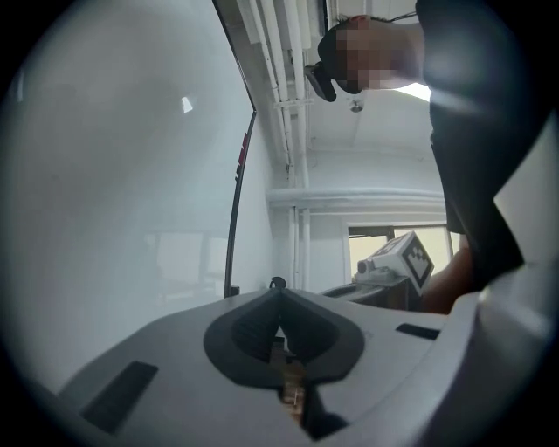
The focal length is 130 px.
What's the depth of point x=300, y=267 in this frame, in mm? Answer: 1735 mm
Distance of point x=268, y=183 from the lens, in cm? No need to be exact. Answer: 180 cm
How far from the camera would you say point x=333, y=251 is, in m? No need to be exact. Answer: 1.86 m
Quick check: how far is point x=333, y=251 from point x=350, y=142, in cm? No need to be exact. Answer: 206 cm
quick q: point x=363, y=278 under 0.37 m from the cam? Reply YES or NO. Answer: YES
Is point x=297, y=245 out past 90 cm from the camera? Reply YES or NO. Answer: YES
